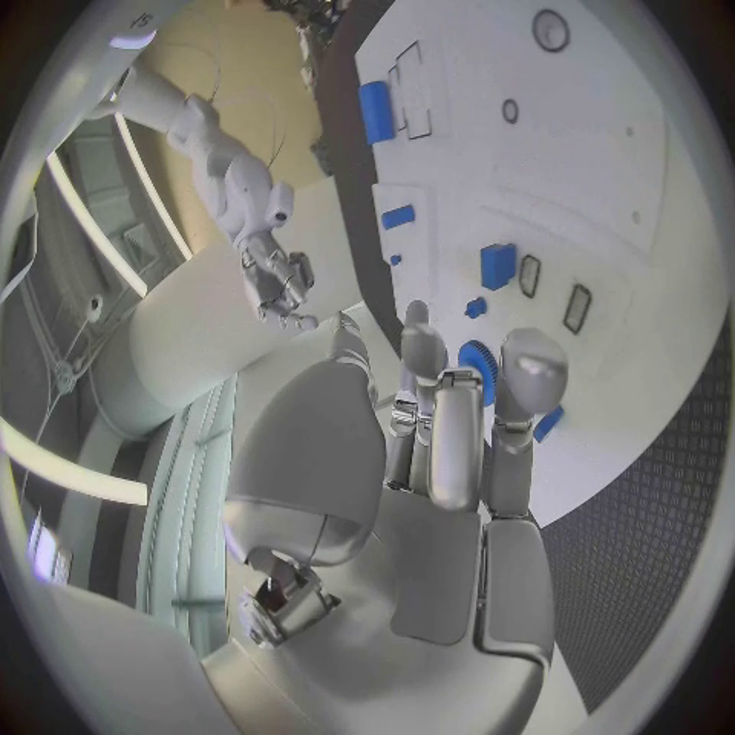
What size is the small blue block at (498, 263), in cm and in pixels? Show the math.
True span ≈ 2.2 cm
Edges: (498, 245), (498, 288)
Apparent span = 288 - 245 = 43 px
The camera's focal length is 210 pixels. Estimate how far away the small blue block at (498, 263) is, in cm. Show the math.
Depth = focal length · true span / apparent span = 210 · 2.2 / 43 = 10.7 cm
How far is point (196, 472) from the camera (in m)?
1.24
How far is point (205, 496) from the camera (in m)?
1.12
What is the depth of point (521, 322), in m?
0.13
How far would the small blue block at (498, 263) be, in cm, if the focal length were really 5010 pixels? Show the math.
Depth = focal length · true span / apparent span = 5010 · 2.2 / 43 = 256.3 cm
